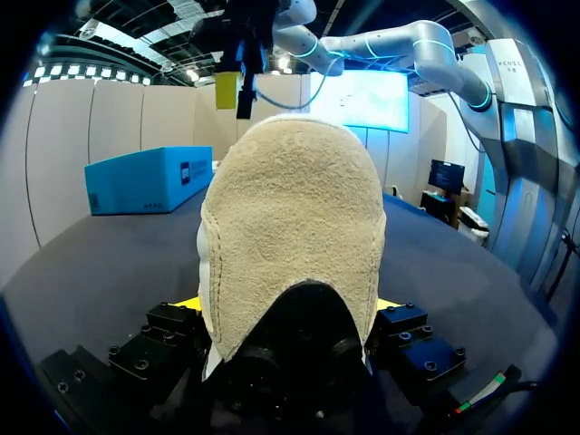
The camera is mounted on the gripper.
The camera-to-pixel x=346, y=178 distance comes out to 6.6 cm.
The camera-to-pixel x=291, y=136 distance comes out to 6.3 cm.
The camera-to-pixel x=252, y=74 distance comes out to 21.2 cm.
